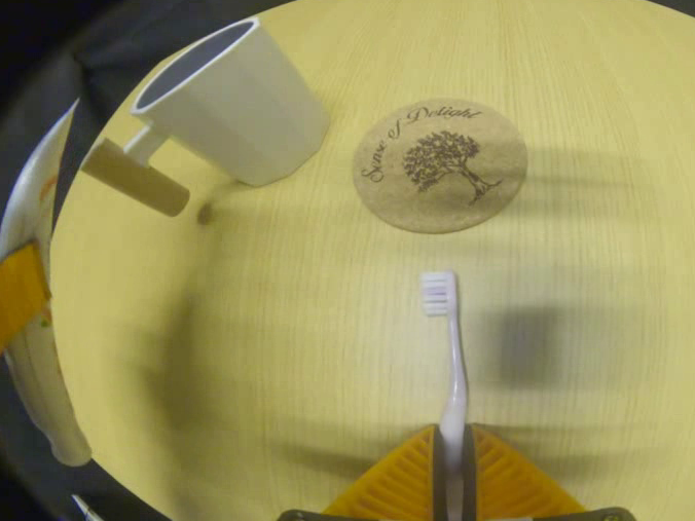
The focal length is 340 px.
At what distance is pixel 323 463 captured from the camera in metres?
0.134

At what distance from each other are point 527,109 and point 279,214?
0.143 m

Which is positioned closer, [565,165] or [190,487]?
[565,165]

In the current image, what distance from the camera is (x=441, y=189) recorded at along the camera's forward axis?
144mm

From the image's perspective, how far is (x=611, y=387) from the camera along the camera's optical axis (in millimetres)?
96

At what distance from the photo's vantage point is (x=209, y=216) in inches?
7.86

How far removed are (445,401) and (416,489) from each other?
52 mm

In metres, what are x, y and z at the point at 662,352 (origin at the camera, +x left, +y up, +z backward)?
(-0.128, -0.038, -0.090)

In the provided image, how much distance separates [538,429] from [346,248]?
0.402ft

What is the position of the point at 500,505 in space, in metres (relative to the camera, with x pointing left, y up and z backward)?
(-0.037, -0.074, -0.061)

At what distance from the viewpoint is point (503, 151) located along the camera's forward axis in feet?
0.460

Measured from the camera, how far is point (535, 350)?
0.113 metres

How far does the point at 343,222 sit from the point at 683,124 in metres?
0.207

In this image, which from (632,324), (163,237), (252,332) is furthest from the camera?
(163,237)

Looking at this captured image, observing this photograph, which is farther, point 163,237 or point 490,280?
point 163,237

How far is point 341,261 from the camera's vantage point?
0.509 ft

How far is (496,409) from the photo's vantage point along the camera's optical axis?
11.2cm

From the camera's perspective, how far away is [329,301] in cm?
15.2

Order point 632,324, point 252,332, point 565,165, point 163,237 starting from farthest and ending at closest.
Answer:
point 163,237
point 252,332
point 565,165
point 632,324

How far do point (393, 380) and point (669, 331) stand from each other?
125 millimetres

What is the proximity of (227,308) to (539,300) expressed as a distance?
0.501ft

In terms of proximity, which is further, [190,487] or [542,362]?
[190,487]

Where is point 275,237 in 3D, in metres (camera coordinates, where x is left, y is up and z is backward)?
(0.038, 0.014, -0.174)
